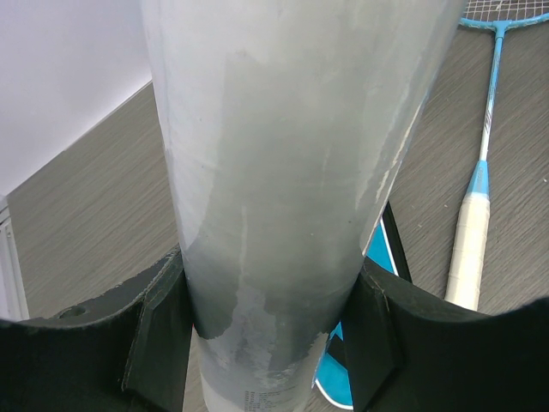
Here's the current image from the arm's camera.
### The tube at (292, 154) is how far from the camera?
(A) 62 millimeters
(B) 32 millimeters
(A) 62 millimeters

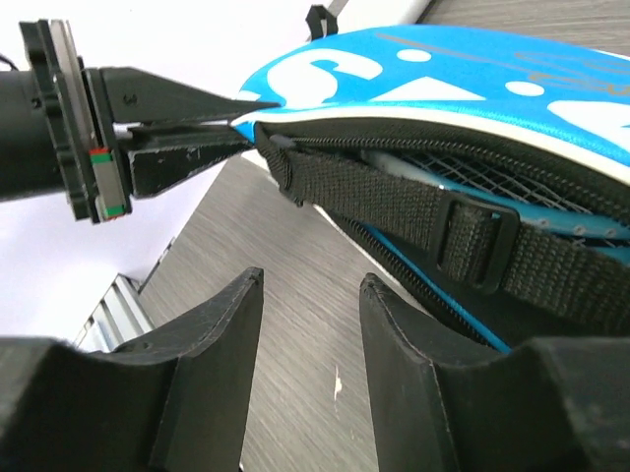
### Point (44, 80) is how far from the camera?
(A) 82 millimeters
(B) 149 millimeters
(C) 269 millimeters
(B) 149 millimeters

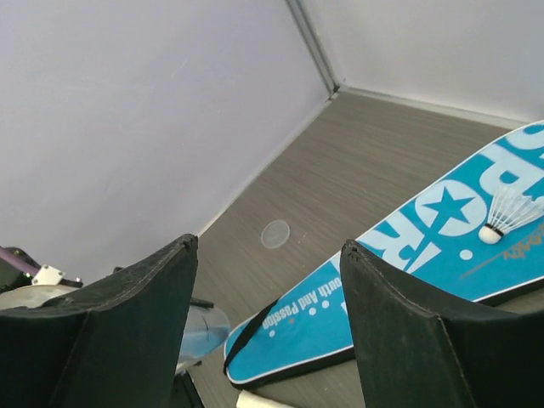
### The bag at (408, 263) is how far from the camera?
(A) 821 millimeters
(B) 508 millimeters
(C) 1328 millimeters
(B) 508 millimeters

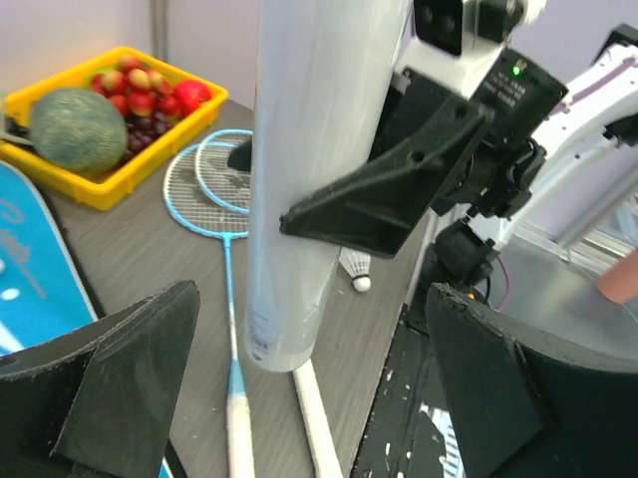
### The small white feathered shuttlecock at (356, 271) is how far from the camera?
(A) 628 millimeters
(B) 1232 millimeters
(A) 628 millimeters

